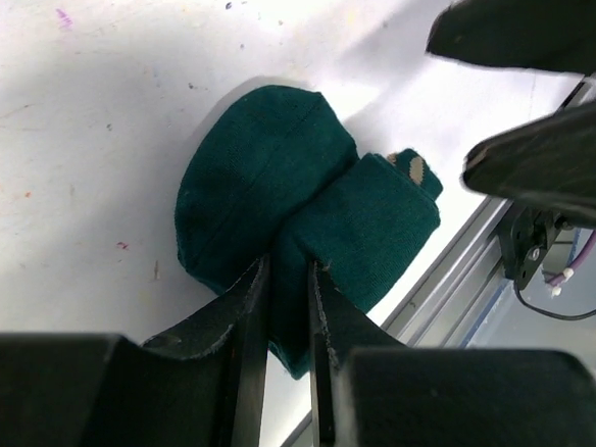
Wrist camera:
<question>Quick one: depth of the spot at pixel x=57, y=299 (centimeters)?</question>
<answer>Somewhere near 11.7 centimeters.</answer>
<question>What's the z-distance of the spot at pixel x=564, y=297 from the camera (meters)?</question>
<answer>I'd estimate 0.413 meters.</answer>
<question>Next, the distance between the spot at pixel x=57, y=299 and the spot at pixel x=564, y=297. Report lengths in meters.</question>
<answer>approx 0.463 meters</answer>
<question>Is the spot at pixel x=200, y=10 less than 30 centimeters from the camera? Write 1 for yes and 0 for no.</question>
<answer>1</answer>
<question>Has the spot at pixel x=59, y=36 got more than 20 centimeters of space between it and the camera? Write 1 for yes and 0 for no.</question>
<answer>0</answer>
